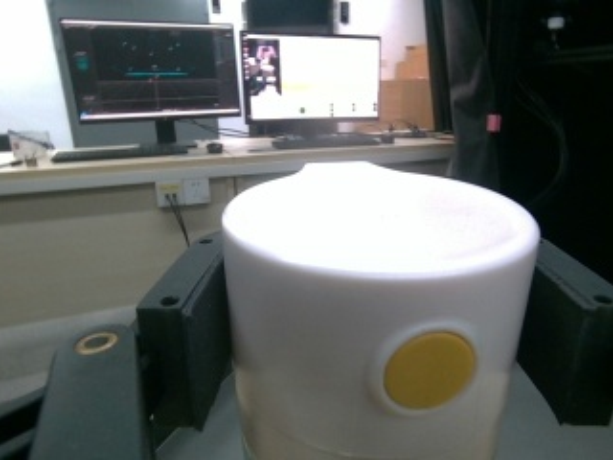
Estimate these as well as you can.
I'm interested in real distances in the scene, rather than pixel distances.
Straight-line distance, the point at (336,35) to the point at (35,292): 145 centimeters.
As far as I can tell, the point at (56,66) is 295 centimeters from the camera.
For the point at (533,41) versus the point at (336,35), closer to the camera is the point at (533,41).
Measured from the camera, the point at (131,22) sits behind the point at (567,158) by 21 centimeters.
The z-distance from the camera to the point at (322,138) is 178 centimeters.
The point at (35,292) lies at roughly 136 centimeters from the camera.
